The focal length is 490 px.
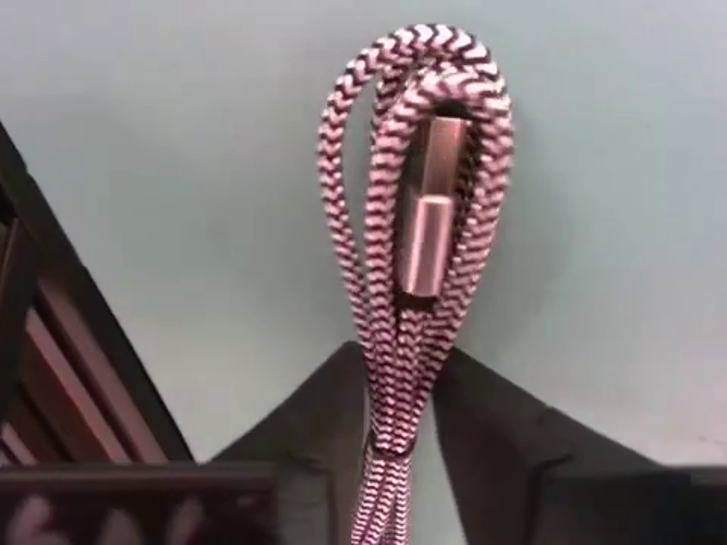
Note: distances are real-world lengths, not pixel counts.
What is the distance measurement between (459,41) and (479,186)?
0.80 inches

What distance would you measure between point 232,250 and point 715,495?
0.098 m

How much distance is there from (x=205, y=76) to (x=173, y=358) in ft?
0.274

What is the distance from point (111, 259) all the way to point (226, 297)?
0.105ft

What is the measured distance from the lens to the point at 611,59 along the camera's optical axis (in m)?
0.076

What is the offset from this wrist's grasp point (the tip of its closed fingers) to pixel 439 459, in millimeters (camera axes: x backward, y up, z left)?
(-20, -29, -12)

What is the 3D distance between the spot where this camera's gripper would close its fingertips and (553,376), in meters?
0.036

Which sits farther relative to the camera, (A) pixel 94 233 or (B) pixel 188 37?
(A) pixel 94 233

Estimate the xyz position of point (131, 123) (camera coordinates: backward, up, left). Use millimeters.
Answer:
(-100, 31, 48)

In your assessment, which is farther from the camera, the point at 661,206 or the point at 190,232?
the point at 190,232

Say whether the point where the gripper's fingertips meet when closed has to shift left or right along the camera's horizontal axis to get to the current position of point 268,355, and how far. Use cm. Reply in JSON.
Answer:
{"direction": "left", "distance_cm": 3.4}

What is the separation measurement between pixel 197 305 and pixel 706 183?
0.112 m

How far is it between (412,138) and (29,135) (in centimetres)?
9.0

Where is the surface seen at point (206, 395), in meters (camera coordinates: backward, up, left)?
(-0.147, -0.037, 0.047)

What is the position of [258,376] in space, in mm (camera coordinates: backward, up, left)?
(-137, -29, 30)

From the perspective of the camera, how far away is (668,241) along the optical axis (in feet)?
0.296

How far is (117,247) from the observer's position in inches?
4.79

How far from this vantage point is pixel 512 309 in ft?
0.349

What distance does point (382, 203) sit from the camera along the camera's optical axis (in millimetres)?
75

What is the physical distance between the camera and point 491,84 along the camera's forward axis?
0.068 meters

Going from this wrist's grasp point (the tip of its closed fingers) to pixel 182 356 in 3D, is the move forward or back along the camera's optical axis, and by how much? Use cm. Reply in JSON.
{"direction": "forward", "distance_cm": 3.1}

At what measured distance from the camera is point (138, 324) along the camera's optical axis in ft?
0.449

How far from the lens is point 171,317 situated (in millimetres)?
132

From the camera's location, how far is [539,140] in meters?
0.085

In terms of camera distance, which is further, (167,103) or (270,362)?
(270,362)
